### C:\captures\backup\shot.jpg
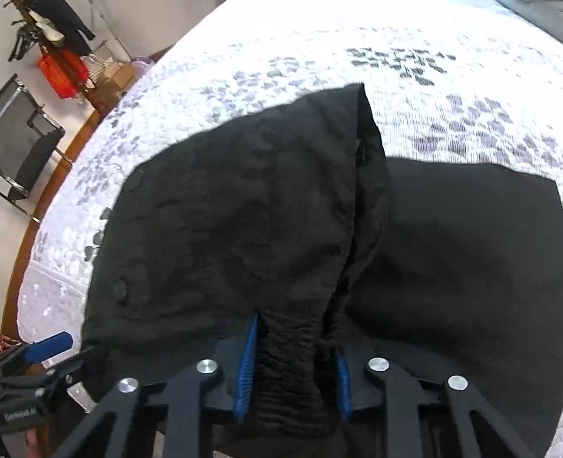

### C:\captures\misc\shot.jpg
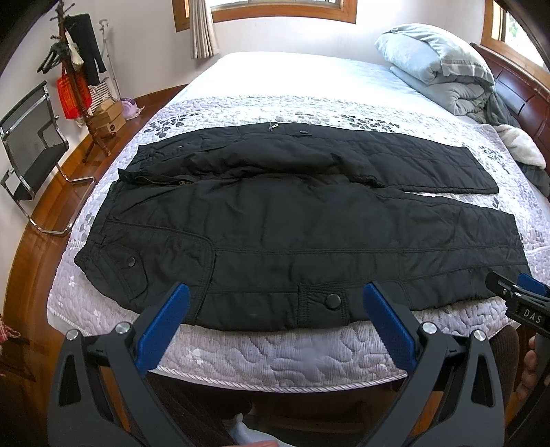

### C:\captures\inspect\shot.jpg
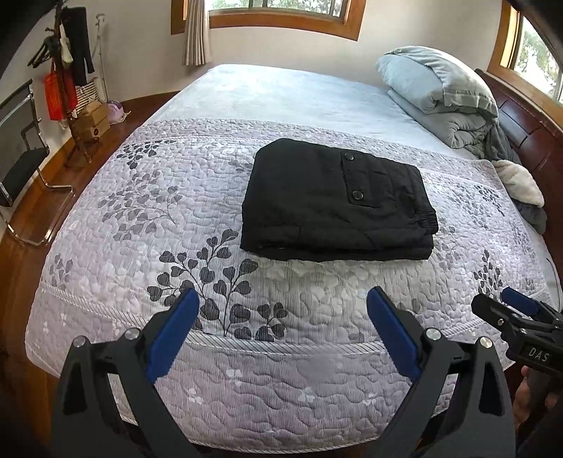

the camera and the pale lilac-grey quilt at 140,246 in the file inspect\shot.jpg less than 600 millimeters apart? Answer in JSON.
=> {"answer": true}
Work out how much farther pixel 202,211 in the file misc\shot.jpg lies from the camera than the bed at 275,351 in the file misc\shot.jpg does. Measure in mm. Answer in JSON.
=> {"answer_mm": 78}
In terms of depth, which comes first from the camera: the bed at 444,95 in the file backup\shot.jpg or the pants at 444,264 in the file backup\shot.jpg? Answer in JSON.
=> {"answer": "pants"}
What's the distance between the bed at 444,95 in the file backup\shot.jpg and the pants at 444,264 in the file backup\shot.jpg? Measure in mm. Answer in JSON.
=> {"answer_mm": 239}
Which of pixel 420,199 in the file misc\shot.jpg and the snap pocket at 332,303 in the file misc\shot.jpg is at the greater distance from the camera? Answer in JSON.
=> {"answer": "pixel 420,199 in the file misc\\shot.jpg"}
